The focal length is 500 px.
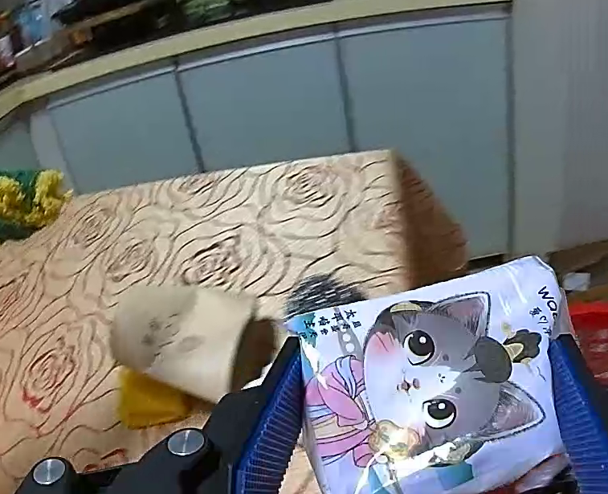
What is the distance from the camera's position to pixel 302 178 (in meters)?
0.523

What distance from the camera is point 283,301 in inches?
14.44

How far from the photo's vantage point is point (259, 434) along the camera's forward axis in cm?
8.6

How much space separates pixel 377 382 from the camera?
0.360ft

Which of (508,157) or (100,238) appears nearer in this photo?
(100,238)

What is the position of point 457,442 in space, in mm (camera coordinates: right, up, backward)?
(31, -43, -98)

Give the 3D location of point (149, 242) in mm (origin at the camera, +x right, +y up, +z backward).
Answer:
(-157, 3, -484)

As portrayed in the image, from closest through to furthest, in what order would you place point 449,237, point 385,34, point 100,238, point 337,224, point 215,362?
point 215,362 → point 337,224 → point 100,238 → point 449,237 → point 385,34

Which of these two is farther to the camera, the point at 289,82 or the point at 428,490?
the point at 289,82

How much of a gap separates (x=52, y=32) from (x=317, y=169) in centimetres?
130.9

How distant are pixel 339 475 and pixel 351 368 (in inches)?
1.00

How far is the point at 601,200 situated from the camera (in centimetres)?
89.0

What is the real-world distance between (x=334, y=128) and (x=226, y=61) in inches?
11.39

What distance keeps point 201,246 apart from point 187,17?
0.961 m

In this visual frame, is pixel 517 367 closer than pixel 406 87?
Yes

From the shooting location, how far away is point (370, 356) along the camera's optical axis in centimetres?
11.3

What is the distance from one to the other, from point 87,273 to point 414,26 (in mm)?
832

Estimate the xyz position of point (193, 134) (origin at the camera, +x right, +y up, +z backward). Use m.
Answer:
(-0.266, 0.254, -1.119)

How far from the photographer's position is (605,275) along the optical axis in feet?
3.003

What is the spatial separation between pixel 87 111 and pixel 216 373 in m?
1.025

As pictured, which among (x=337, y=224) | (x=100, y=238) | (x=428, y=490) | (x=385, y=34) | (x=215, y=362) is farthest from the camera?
(x=385, y=34)

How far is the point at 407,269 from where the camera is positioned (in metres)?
0.368

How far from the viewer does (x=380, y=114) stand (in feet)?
3.543
